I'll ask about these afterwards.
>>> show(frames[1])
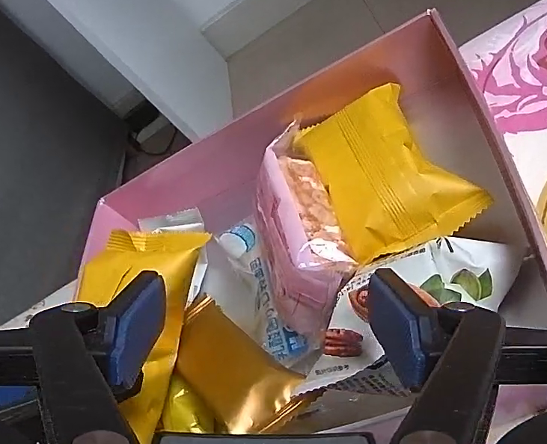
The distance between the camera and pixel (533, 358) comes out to 9.0 centimeters.
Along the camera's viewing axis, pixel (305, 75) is 97.8 centimeters out.
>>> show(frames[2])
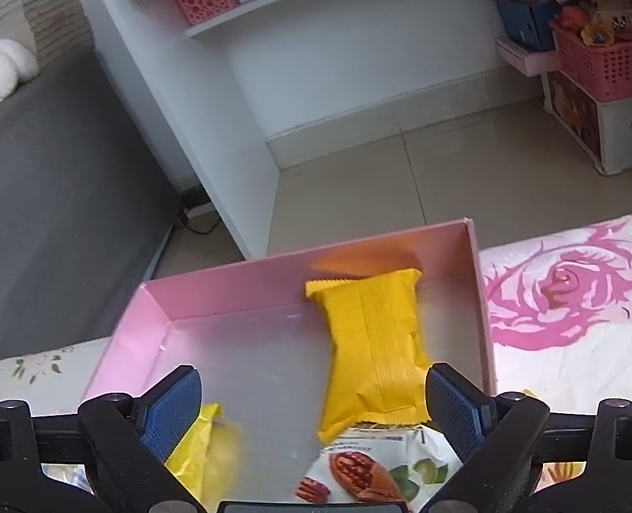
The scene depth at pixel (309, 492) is 17.7 centimeters.
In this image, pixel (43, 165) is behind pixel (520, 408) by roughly 62.1 centimeters.
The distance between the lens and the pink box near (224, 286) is 33.8 centimeters.
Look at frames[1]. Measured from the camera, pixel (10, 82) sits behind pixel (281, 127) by 55.9 centimeters.
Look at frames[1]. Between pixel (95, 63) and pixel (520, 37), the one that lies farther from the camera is pixel (95, 63).
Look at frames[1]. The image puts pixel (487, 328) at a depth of 9.1 centimeters.
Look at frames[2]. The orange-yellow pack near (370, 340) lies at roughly 23.6 centimeters from the camera.
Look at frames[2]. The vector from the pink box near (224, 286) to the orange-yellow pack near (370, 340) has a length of 13.9 centimeters.
